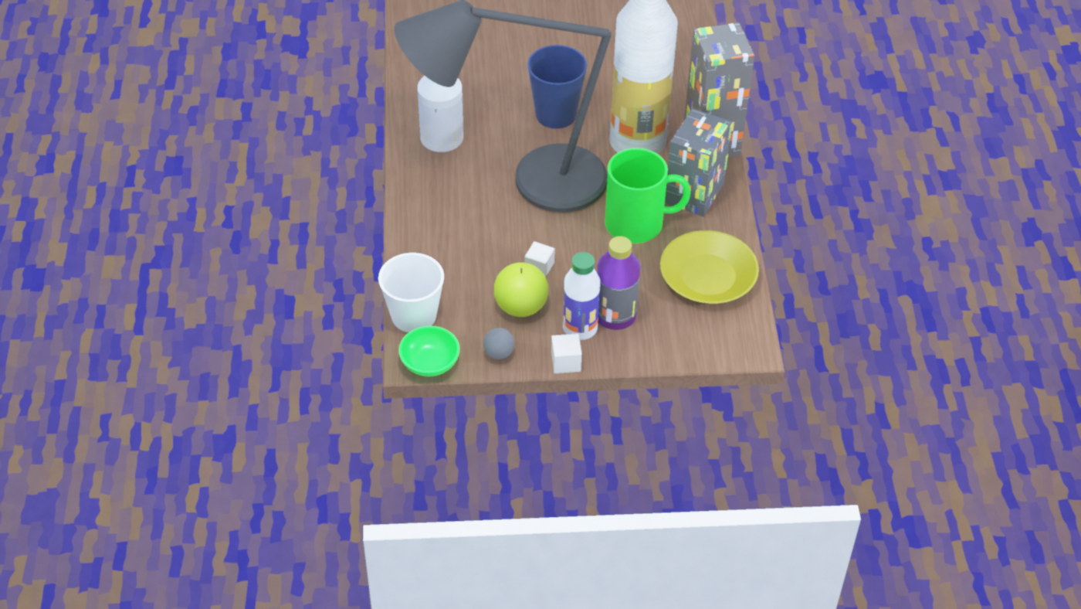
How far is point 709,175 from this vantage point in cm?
245.2

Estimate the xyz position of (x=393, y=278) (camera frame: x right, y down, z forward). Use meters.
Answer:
(-0.204, -0.036, 2.354)

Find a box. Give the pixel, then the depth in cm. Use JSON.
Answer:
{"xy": [721, 77], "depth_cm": 246.2}

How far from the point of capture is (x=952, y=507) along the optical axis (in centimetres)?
329.5

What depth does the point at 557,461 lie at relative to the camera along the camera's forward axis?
3.355 meters

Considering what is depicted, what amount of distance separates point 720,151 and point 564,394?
3.616ft

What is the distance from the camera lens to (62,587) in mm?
3154

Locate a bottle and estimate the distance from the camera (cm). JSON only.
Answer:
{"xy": [581, 297], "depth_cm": 228.7}

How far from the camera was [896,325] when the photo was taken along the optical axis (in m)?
3.596

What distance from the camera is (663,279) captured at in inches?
95.62

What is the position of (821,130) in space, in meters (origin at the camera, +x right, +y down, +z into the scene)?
(0.660, -0.408, 3.987)

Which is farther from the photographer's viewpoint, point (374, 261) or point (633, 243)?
point (374, 261)

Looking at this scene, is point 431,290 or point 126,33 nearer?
point 431,290

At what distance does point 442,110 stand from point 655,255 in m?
0.389

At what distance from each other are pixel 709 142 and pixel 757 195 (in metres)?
1.435

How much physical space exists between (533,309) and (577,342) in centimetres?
8.7

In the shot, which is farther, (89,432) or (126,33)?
(126,33)

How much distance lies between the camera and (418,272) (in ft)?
7.751

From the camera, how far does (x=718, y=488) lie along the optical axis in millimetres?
3317
